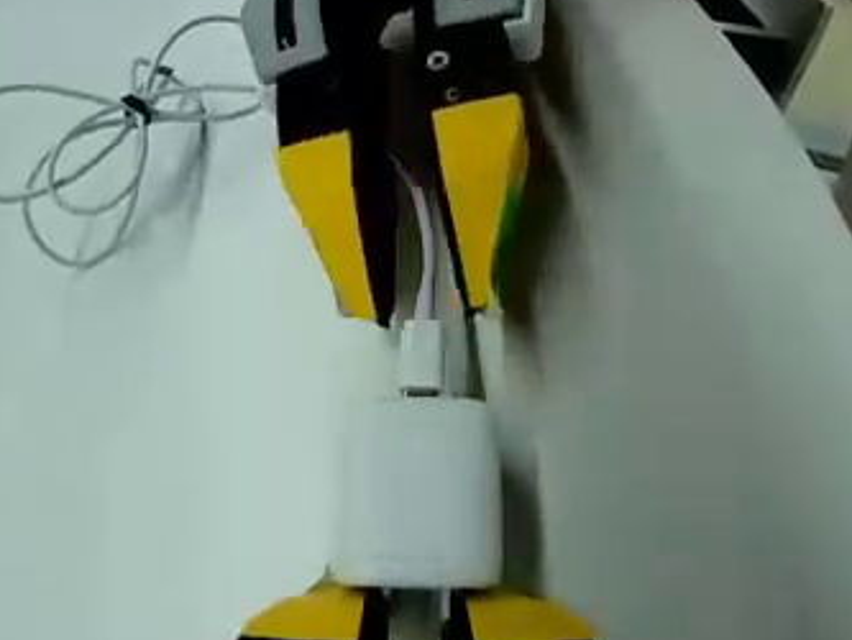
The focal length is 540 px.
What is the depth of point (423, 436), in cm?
10.6
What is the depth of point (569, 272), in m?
0.165
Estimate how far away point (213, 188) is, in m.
0.196
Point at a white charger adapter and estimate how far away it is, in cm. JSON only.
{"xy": [418, 462], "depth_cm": 10.4}
